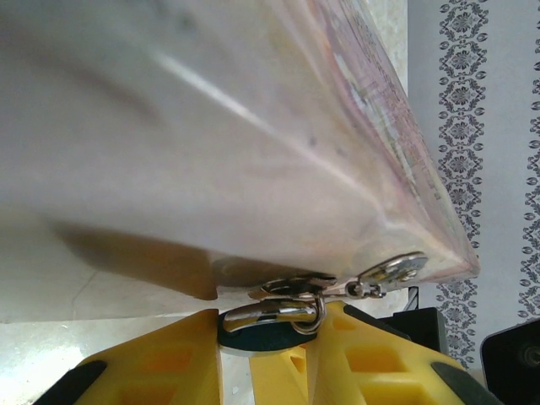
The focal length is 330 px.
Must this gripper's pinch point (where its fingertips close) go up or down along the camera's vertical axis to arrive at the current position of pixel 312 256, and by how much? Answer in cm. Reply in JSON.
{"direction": "up", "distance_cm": 2.4}

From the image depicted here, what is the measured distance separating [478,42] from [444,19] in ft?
0.233

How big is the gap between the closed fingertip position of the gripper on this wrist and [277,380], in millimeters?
40

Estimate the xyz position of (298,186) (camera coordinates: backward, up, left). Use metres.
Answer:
(-0.049, 0.003, -0.005)

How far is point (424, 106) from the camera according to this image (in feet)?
1.997

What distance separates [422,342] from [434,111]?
551mm

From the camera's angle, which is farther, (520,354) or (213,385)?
(520,354)

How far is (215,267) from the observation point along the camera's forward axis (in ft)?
0.222

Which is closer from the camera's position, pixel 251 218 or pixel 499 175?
pixel 251 218

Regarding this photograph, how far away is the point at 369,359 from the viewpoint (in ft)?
0.235

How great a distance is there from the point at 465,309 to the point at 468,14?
1.731ft

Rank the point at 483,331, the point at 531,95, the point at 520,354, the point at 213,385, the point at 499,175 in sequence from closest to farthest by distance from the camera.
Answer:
the point at 213,385 < the point at 520,354 < the point at 531,95 < the point at 499,175 < the point at 483,331

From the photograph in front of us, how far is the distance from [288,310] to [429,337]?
0.124 metres

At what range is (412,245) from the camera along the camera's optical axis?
7.2 centimetres

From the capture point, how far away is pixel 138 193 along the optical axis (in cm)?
4.5

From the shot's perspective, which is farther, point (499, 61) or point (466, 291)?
point (466, 291)

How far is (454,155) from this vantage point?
59.7 cm

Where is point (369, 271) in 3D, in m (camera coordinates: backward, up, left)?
(-0.079, -0.016, -0.025)

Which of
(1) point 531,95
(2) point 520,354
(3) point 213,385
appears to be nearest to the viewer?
(3) point 213,385

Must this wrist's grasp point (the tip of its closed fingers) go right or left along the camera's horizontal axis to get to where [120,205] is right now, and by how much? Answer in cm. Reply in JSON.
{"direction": "left", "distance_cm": 2.1}

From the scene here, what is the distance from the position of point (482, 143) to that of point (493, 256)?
0.202 m

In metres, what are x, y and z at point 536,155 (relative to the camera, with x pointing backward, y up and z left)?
(-0.528, 0.080, -0.437)

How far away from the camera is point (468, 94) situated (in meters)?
0.566

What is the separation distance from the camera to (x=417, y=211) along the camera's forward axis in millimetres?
68

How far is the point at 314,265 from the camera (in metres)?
0.071

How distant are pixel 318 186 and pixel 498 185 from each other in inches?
25.63

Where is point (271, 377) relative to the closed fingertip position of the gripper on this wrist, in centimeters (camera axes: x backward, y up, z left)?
(-2.8, -3.0, -0.2)
